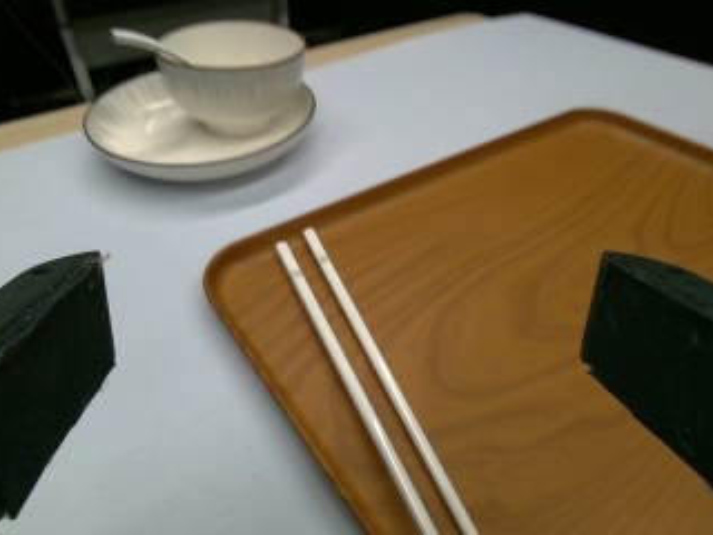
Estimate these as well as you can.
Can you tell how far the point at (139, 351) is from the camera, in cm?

23.6 cm

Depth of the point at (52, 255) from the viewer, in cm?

28.2 cm

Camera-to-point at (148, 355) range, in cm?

23.5 cm

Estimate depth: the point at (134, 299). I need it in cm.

26.1 cm

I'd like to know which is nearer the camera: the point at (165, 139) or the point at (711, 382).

the point at (711, 382)

